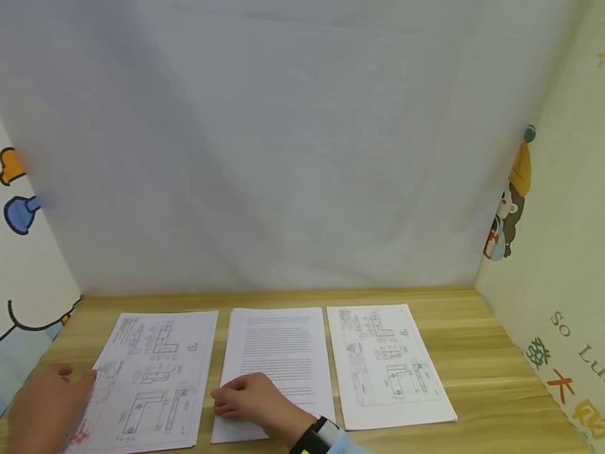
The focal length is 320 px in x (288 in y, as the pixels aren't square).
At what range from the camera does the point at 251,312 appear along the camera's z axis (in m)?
0.773

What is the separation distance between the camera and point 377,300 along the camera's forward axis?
2.674 ft

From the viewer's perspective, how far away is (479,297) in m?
0.833

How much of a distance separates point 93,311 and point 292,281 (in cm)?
45.8

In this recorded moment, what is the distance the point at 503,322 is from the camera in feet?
2.476

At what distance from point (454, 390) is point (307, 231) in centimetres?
46.2

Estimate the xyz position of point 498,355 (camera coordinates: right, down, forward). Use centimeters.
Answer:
(44.1, 32.0, 68.8)

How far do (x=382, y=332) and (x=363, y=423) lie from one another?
0.224 metres

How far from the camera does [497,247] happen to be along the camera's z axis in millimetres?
784

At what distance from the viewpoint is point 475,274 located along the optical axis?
86.6 centimetres

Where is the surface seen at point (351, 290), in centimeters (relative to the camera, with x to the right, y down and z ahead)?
(12.6, 18.0, 81.4)

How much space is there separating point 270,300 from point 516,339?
1.917 ft

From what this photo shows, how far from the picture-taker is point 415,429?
21.87 inches

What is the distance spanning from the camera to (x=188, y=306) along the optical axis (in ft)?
2.539

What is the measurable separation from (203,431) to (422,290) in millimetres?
607

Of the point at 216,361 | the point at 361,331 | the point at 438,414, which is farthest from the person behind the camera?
the point at 361,331

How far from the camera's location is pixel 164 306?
78.1 cm

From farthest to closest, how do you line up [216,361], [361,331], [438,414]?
[361,331] → [216,361] → [438,414]

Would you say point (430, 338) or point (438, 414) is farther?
point (430, 338)

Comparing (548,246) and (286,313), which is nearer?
(548,246)

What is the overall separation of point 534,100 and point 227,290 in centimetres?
81.9

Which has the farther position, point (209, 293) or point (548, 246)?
point (209, 293)

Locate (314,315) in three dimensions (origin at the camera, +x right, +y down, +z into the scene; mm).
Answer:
(30, 236, 771)
